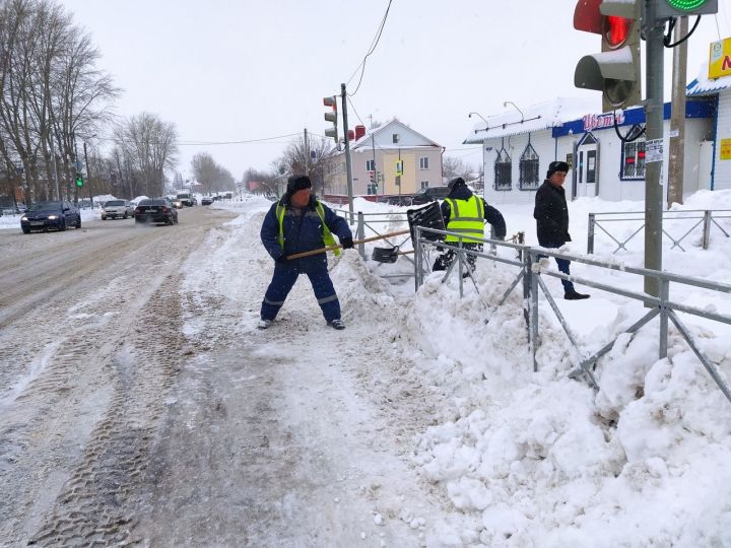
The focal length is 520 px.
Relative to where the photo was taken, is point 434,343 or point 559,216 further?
point 559,216

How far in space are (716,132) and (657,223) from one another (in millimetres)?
13874

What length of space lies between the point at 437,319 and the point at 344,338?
1266 mm

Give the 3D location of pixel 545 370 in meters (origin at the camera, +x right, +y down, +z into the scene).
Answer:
(1.11, 0.60, 3.22)

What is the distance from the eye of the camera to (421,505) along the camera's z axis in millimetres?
2766

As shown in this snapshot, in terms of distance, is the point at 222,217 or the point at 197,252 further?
the point at 222,217

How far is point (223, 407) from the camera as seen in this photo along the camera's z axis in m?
4.00

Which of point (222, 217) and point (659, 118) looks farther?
point (222, 217)

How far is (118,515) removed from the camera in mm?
2732

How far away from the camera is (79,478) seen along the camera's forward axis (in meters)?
3.06

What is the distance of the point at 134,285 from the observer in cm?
876

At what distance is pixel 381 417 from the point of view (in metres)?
3.79

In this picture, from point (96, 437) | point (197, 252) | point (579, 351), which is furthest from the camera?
point (197, 252)

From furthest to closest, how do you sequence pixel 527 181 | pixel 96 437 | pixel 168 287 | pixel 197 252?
pixel 527 181 → pixel 197 252 → pixel 168 287 → pixel 96 437

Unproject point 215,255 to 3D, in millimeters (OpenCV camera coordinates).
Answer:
(-3589, -450, 12539)

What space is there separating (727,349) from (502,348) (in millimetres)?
1659

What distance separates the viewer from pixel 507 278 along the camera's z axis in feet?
13.6

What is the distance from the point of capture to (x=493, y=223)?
6523 mm

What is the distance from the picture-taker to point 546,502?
249 centimetres

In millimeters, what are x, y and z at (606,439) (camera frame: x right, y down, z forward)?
(1162, 800, 2521)

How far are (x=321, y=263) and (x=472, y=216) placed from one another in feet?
6.15

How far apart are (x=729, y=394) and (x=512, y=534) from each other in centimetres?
112

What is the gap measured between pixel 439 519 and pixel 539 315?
1.56 m
